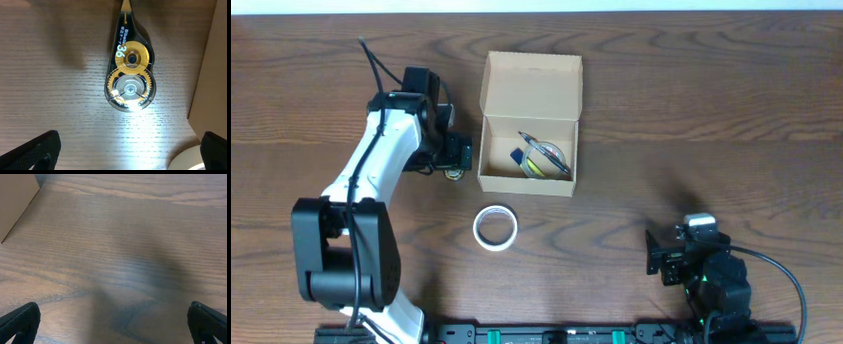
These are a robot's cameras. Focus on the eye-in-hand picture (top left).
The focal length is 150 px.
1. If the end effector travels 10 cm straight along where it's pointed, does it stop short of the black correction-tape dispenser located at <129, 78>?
Nope.
